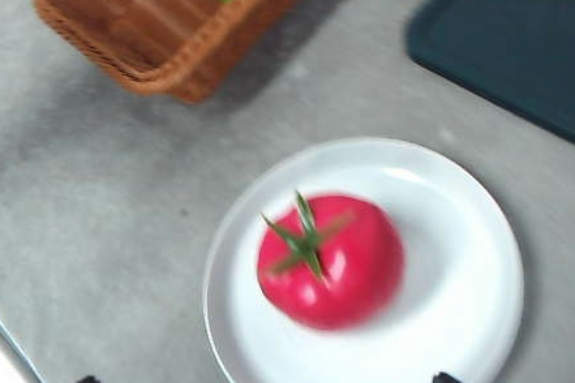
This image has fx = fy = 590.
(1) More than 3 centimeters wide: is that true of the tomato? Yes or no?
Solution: yes
